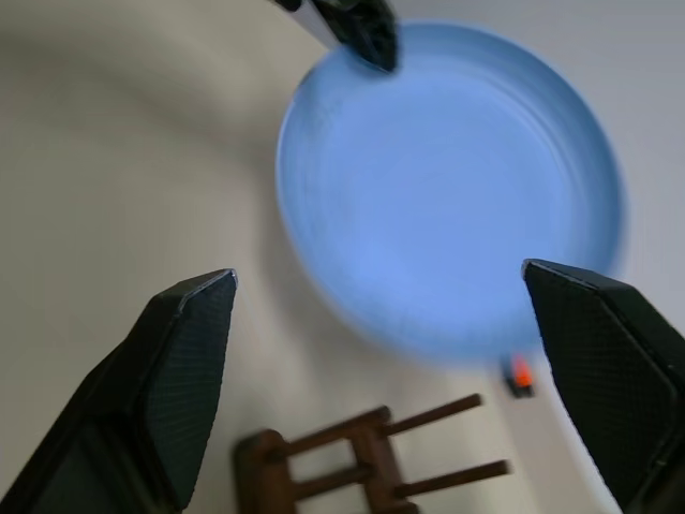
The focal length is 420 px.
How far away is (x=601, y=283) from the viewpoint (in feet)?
0.257

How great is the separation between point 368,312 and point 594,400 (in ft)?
0.476

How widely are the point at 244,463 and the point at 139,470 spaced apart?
0.171m

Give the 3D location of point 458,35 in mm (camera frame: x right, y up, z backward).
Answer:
(71, 135, -257)

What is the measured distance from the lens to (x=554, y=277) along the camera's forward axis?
0.090 metres

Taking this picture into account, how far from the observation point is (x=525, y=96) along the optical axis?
266 mm

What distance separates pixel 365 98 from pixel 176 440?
23.4 centimetres

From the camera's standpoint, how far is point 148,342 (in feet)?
0.213

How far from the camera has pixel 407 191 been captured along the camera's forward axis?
0.819 feet

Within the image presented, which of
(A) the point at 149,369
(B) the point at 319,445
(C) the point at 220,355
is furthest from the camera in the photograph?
(B) the point at 319,445

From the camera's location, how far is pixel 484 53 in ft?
0.859

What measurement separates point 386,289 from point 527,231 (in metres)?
0.095

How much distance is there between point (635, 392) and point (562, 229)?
209mm

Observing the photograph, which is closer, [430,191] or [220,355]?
[220,355]

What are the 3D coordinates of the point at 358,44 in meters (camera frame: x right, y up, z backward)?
(0.009, 0.123, -0.243)

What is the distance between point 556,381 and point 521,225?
180mm

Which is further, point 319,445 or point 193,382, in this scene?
point 319,445

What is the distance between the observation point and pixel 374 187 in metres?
0.248

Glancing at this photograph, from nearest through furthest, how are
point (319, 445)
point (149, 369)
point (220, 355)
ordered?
1. point (149, 369)
2. point (220, 355)
3. point (319, 445)

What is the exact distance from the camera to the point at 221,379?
8.9cm

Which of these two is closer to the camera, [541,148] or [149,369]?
[149,369]

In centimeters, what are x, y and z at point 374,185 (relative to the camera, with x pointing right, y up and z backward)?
(1.9, 4.2, -24.9)

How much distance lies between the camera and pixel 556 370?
0.295ft
